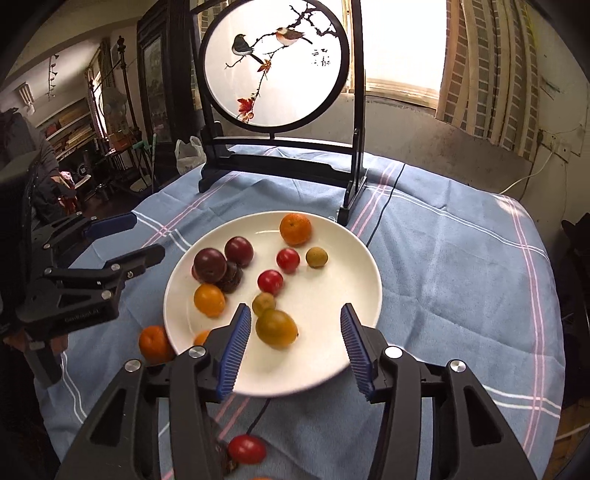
The camera's distance to the mandarin near 295,230 is greater than its distance to the white plate near 331,355 by 0.100 m.
The range offset of the spot at 301,94 beyond the spot at 337,62 is 0.058 m.
By my estimate, the blue-clothed bench near 460,259 is 0.289 m from the camera.
The spot at 131,297 has a depth from the camera of 0.274 m.
The range from the camera to the spot at 216,101 is 0.371 m.
In camera coordinates, the spot at 384,94 has a depth of 0.754 m.
The depth of the spot at 130,196 is 2.116 m.
In camera coordinates, the spot at 484,328 has a depth of 0.204 m.
